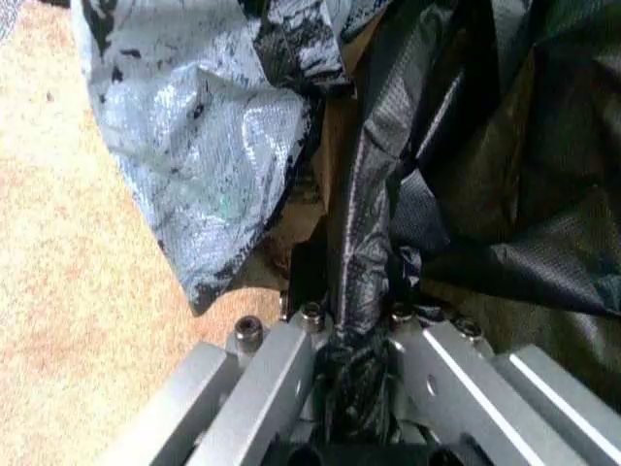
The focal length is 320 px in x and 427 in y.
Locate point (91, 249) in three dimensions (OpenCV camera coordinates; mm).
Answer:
(-247, 11, 355)

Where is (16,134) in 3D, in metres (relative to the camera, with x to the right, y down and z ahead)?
(-0.353, -0.093, 0.376)

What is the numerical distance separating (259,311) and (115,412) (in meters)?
0.16

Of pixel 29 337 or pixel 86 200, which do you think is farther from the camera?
pixel 86 200

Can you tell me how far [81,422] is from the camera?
1.006ft

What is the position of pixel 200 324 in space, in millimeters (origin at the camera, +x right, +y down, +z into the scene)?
(-122, 74, 355)

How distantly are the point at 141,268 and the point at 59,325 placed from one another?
0.09 meters

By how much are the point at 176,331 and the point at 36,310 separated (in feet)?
0.47

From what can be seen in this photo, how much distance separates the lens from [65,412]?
30.6 cm

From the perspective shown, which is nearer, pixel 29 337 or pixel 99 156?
pixel 29 337

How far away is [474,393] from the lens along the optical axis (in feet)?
0.22

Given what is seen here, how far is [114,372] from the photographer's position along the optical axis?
32.5cm

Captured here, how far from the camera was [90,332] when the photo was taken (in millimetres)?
331

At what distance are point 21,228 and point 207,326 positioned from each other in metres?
0.22

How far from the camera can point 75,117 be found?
396mm

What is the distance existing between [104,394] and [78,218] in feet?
0.51

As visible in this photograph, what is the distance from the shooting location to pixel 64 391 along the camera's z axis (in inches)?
12.23

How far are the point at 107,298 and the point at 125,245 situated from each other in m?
0.05

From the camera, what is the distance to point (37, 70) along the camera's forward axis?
405mm

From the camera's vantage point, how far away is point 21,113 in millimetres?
385
